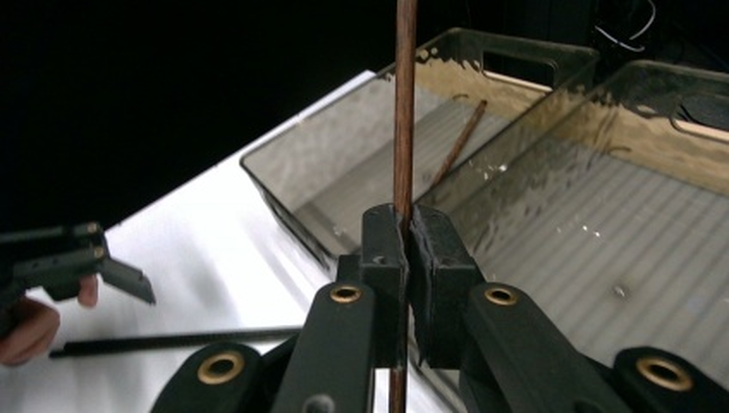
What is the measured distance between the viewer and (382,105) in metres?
0.374

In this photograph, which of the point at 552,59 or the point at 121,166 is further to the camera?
the point at 121,166

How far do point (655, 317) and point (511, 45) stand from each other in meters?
0.246

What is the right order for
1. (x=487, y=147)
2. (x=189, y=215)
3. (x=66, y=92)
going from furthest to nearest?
(x=66, y=92) → (x=189, y=215) → (x=487, y=147)

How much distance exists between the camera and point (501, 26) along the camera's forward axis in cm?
126.1

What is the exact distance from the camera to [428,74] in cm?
39.1

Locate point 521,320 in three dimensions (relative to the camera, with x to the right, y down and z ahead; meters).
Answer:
(0.027, 0.019, 0.063)

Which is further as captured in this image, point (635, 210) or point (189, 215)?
point (189, 215)

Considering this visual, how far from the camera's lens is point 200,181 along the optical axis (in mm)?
450

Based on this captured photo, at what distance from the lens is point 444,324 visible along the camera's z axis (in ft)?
0.245

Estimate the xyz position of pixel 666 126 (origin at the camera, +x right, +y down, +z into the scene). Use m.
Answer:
(0.221, -0.059, 0.270)

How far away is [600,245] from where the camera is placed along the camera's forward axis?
25.3 centimetres

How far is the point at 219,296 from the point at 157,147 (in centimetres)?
59.1

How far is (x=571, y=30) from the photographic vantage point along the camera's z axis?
1.101m

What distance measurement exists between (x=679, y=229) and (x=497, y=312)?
25.8 cm

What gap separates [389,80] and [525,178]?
17.9cm

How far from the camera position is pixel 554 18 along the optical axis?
112.5 cm

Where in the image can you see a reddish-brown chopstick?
(404, 104)
